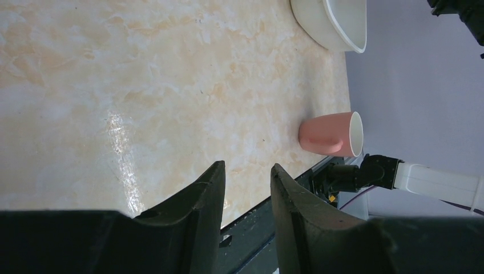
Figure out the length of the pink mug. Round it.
12 cm
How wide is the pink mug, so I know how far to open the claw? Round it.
7 cm
